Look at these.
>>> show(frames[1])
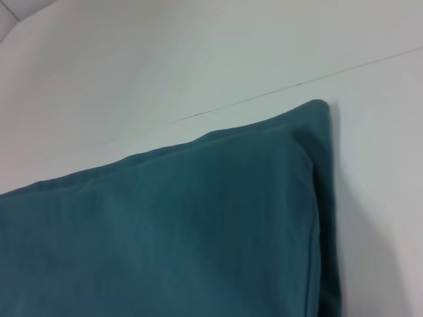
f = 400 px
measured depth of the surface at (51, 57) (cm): 80.6
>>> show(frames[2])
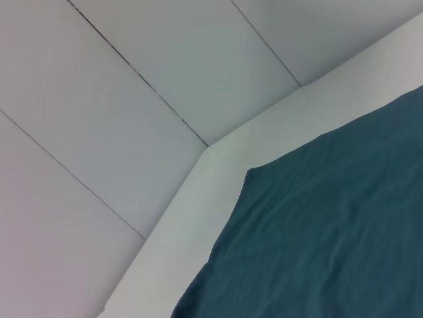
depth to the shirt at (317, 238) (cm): 49.9
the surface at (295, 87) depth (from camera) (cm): 104.3
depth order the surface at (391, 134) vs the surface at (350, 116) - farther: surface at (350, 116)
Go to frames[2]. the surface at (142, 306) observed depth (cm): 74.7
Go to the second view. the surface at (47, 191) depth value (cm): 92.3
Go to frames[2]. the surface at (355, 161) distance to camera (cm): 56.6
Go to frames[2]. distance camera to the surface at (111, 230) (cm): 100.6
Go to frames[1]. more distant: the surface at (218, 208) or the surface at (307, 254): surface at (218, 208)
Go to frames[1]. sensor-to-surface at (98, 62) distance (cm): 66.4
